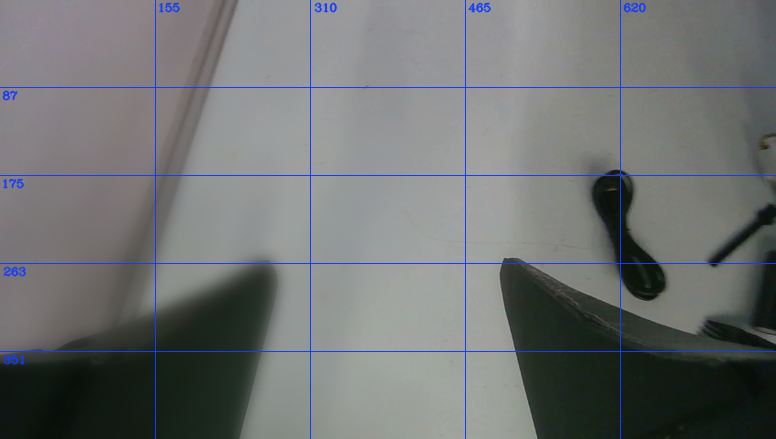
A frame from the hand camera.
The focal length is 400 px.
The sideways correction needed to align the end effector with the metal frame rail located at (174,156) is 9.6 inches to the left.
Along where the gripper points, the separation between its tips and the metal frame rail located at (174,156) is 10.3 inches.
